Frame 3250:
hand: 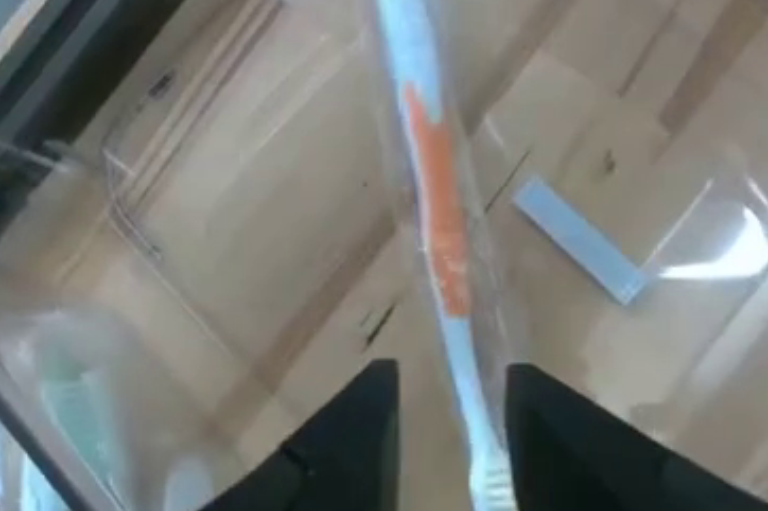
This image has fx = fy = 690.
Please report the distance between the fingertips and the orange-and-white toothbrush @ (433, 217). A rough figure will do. 3 inches
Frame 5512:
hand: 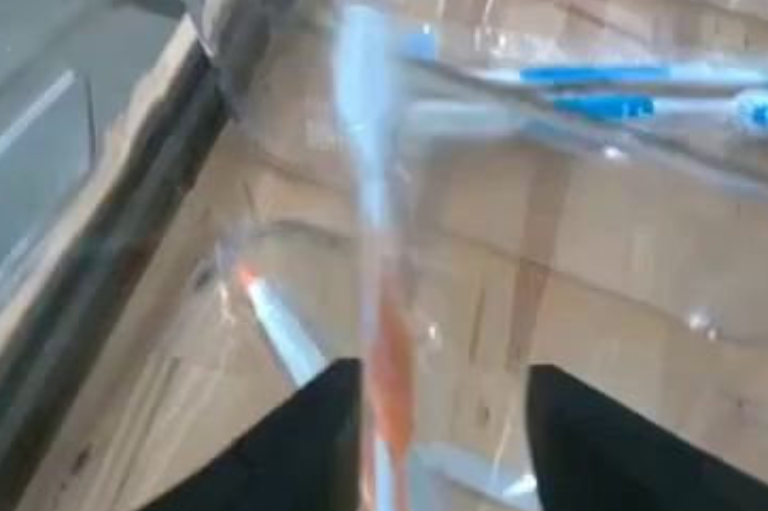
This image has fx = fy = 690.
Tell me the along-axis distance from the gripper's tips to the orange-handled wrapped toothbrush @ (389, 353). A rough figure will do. 5 inches
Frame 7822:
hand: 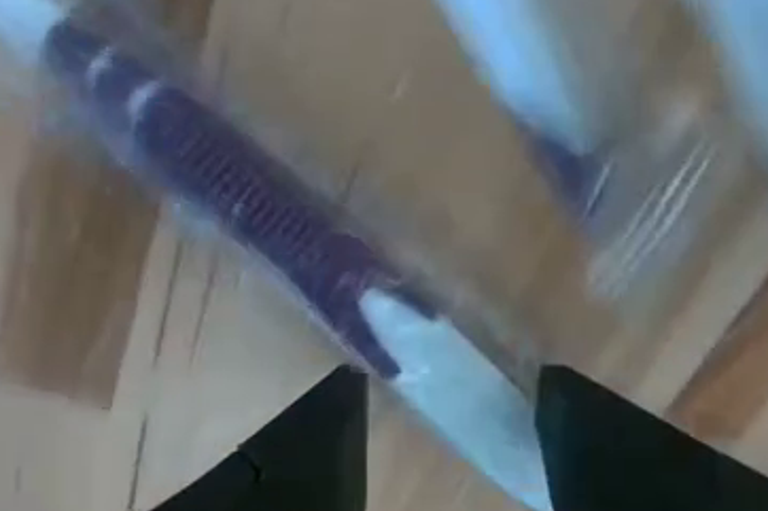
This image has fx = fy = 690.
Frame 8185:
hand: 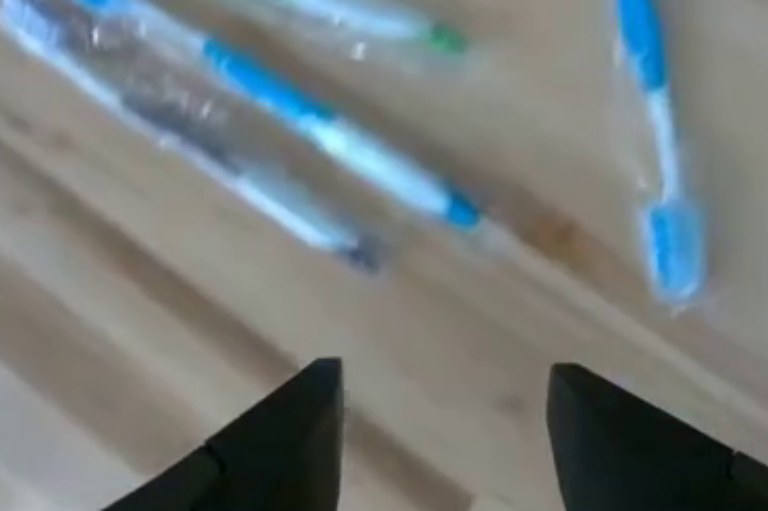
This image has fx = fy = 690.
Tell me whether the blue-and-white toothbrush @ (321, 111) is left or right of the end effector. left
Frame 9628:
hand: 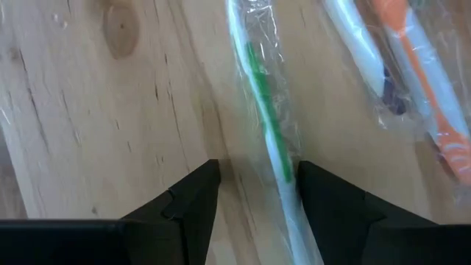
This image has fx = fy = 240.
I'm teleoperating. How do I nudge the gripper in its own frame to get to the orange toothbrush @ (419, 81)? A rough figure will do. 3 inches to the right / 2 inches up / 0 inches forward
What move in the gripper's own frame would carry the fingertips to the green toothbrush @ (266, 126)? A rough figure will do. 0 inches to the right / 1 inch up / 0 inches forward
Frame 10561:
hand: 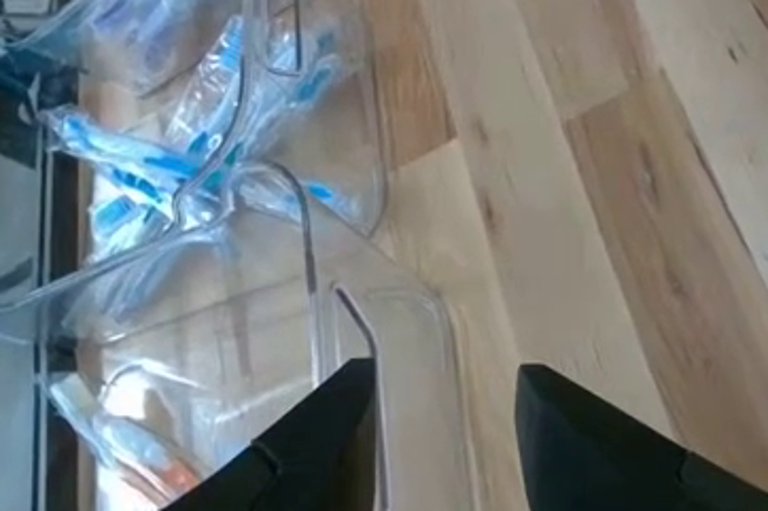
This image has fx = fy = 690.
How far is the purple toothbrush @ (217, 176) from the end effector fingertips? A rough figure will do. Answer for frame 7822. 2 inches
